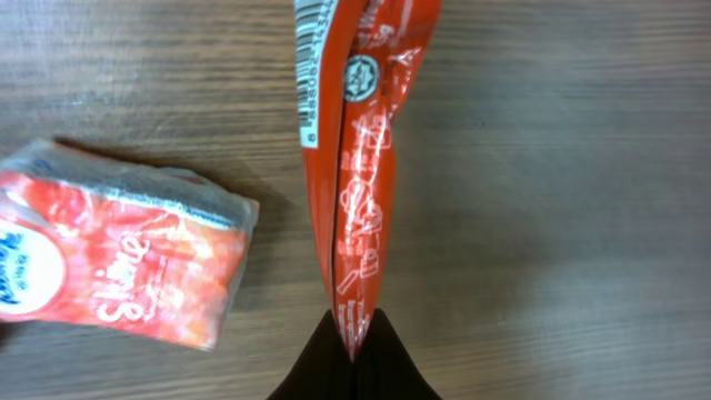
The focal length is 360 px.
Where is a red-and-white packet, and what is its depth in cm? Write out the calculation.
Location: (124, 233)
Edge pixels: (108, 326), (132, 163)
Size in the image = √((132 - 108)² + (326 - 163)²) = 165 px
Physical size ≈ 5.4 cm
Depth = focal length × physical size / size in the image = 360 × 5.4 / 165 = 11.8 cm
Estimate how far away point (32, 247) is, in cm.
10.5
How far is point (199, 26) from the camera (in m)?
0.11
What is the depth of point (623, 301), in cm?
18.9
